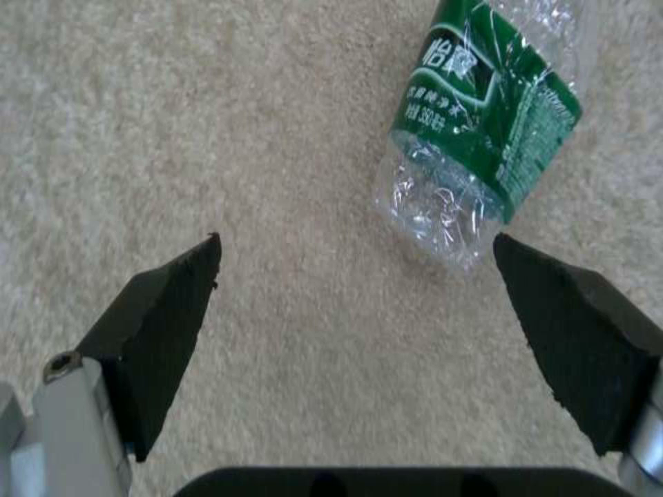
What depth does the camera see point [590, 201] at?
Roughly 0.183 metres.

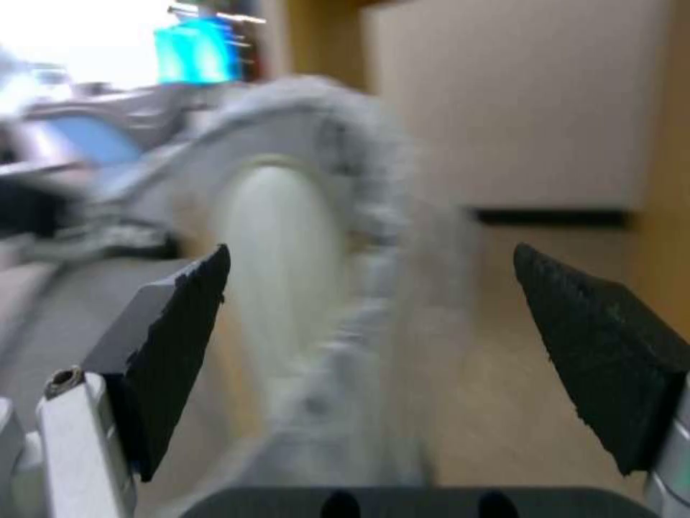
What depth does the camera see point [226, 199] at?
Roughly 0.263 metres.

